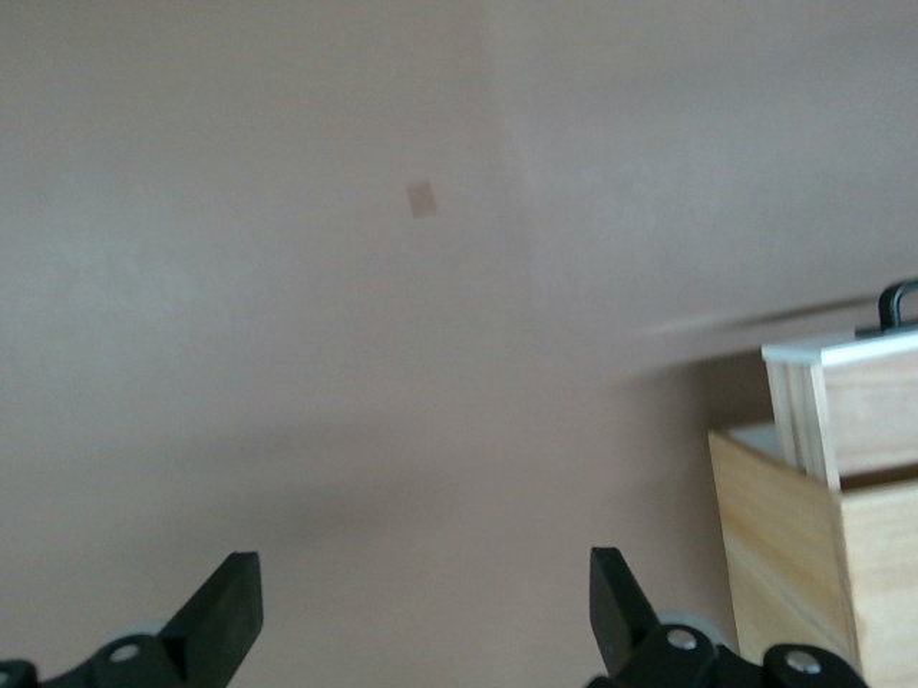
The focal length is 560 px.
### How far are the gripper fingertips from the handle @ x=891, y=300 (cm)?
40.9 cm

